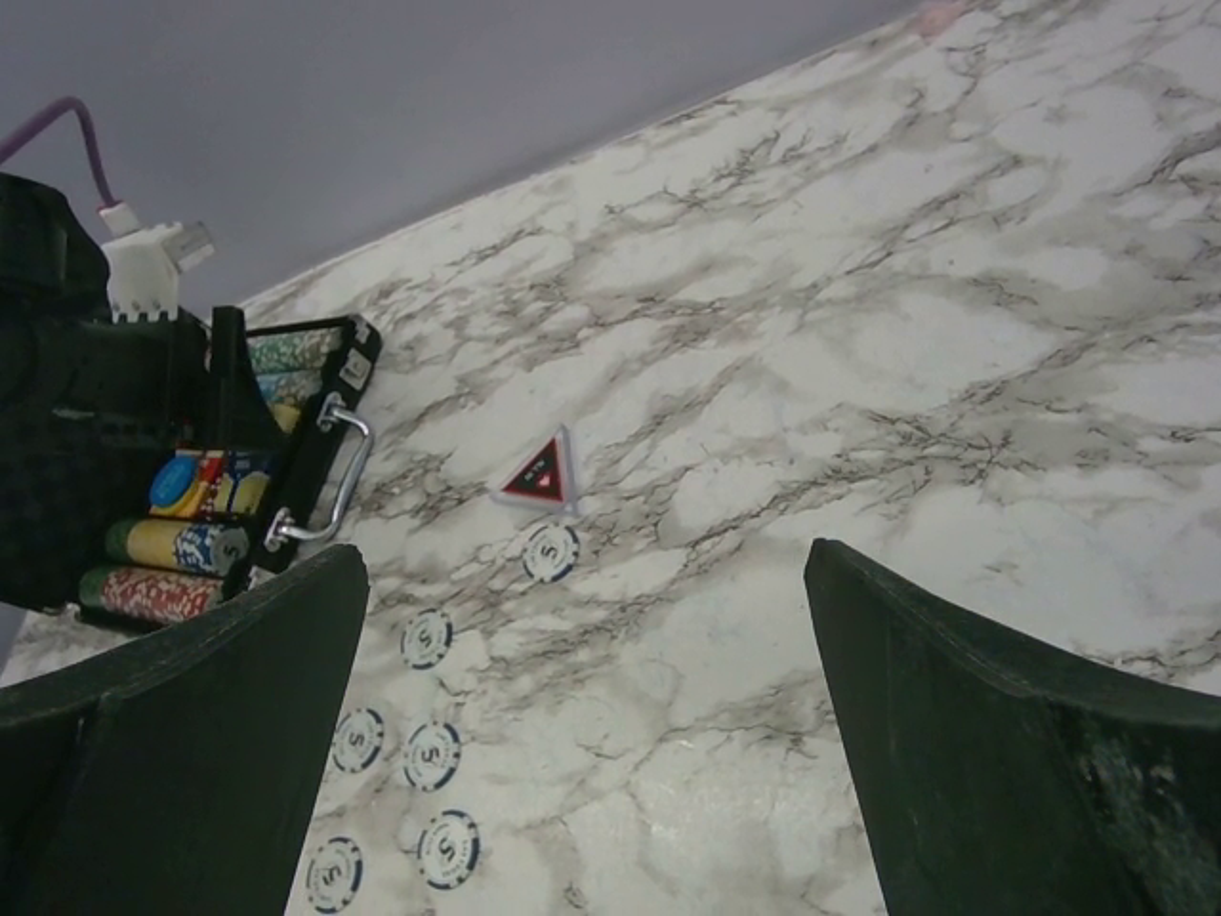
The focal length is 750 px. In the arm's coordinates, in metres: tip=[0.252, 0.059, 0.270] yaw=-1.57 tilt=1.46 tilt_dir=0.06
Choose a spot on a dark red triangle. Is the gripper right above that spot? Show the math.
Dark red triangle: at (540, 481)
Where the gripper would land: (851, 777)
Error right in the picture: about -0.169 m
Error up in the picture: about 0.198 m
Picture right, in the arm's axes = (cos(yaw), sin(yaw)) = (cos(-1.57), sin(-1.57)) = (0.001, -1.000)
Picture up, in the arm's axes = (-sin(yaw), cos(yaw)) = (1.000, 0.001)
Move = error right * picture right + error up * picture up = -0.169 * (0.001, -1.000) + 0.198 * (1.000, 0.001) = (0.198, 0.169) m
Target = tip + move = (0.252, 0.059) + (0.198, 0.169) = (0.450, 0.228) m
Distance to move = sqrt(0.198^2 + 0.169^2) = 0.260 m
Lined up (within 0.02 m)? 0.260 >= 0.02, so no
